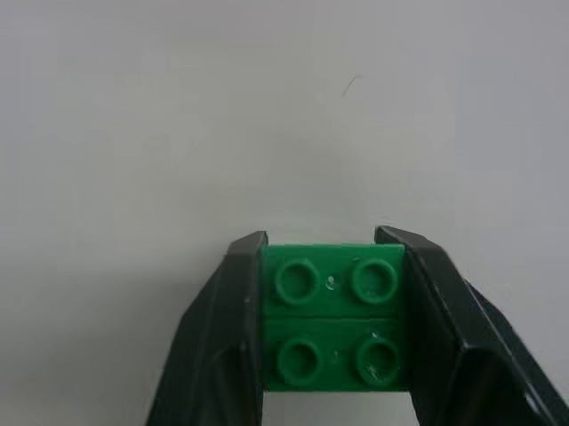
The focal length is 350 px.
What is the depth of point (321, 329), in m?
0.073
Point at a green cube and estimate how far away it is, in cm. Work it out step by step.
Location: (333, 316)
Endpoints: (335, 245), (335, 391)
Size in pixels = 391 − 245 = 146 px
True size ≈ 3.0 cm
Distance = focal length × true size / size in pixels = 350 × 3.0 / 146 = 7.2 cm
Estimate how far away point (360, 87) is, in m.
0.130
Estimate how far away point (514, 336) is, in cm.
6.0
